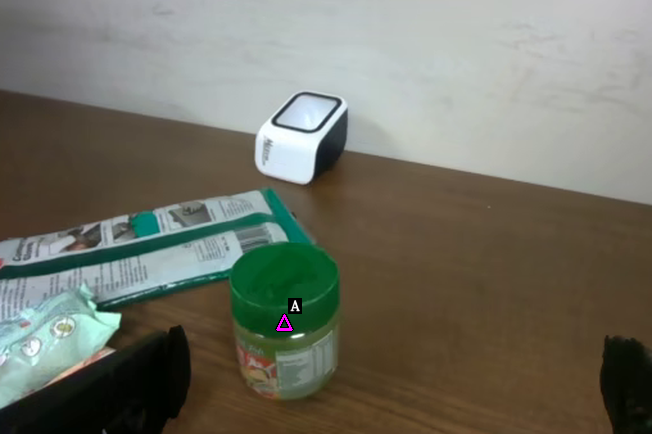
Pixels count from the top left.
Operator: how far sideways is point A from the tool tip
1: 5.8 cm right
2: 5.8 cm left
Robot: 2
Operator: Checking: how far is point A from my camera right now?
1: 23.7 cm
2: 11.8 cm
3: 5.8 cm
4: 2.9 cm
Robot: 1
